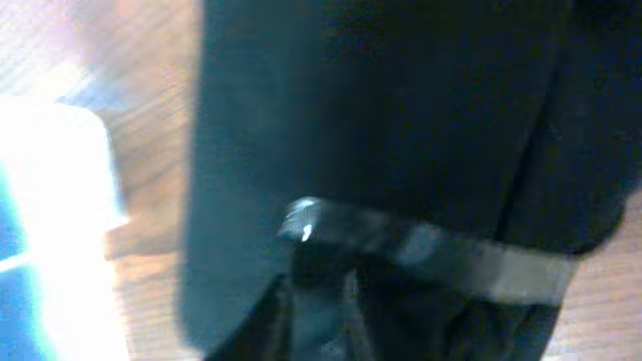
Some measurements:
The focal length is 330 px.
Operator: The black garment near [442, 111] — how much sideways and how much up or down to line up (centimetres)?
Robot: Right 3.7 cm, up 4.9 cm.
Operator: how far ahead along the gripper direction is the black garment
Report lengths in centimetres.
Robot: ~2.5 cm.
